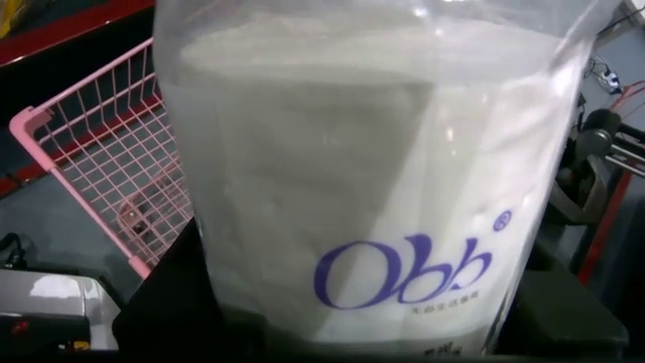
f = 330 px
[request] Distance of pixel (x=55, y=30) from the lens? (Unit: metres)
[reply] 0.669 metres
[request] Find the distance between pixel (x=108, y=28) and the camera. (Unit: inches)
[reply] 28.6 inches
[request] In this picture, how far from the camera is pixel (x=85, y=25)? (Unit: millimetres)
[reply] 696 millimetres
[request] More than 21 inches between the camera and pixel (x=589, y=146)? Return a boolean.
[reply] true
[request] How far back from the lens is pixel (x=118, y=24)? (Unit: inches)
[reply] 29.1 inches
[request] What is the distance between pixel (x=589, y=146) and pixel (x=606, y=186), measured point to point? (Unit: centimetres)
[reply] 36.8 centimetres
